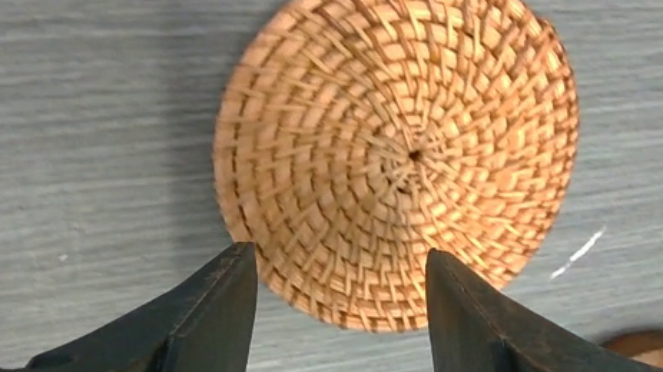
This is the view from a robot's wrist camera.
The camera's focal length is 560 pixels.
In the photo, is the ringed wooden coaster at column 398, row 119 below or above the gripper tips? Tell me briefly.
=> In the photo, the ringed wooden coaster at column 398, row 119 is above the gripper tips.
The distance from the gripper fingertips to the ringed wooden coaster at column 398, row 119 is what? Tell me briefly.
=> The ringed wooden coaster at column 398, row 119 sits 4.0 centimeters from the gripper's fingertips.
